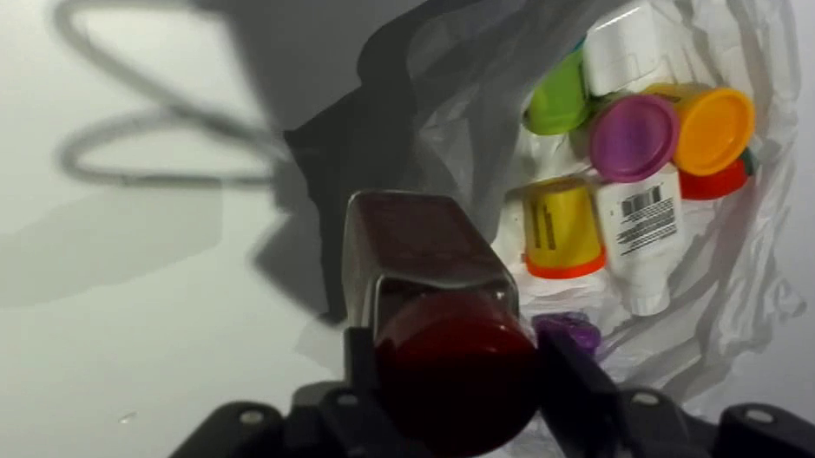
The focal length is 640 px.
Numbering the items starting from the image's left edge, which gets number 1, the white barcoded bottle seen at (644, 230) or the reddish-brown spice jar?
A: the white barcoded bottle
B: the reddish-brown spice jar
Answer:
B: the reddish-brown spice jar
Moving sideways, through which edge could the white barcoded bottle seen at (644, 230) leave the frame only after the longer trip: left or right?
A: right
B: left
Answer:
B: left
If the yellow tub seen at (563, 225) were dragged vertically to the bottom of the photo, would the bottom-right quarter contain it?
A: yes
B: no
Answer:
A: yes
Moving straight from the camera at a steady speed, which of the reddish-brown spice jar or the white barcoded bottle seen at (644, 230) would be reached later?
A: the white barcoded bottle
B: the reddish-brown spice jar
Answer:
A: the white barcoded bottle
